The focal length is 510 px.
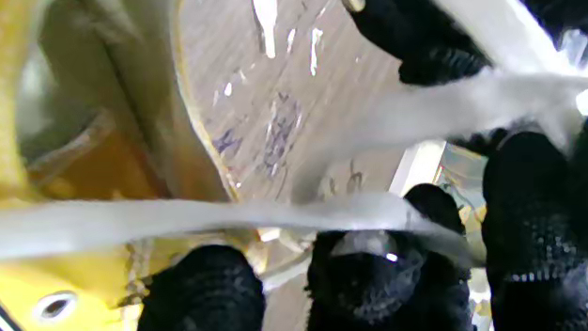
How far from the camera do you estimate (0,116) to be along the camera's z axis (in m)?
0.096

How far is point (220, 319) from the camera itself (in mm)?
92

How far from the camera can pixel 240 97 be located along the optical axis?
0.268m

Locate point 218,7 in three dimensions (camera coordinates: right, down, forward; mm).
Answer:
(-29, -65, 230)

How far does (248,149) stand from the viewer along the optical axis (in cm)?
28.7

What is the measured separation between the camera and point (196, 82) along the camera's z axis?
0.748 ft

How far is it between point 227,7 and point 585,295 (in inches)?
7.50

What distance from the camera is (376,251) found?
9.9 cm

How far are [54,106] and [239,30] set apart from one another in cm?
11.4

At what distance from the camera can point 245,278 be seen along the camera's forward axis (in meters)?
0.096

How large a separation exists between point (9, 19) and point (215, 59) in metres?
0.152

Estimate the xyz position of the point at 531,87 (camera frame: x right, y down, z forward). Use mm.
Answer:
(44, -15, 89)

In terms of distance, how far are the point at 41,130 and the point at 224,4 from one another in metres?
0.106

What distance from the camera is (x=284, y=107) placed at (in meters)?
0.321

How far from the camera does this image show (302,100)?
0.350m

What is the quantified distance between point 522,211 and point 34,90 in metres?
0.126

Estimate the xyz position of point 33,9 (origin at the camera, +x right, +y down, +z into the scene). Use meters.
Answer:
(-0.037, -0.023, 0.089)
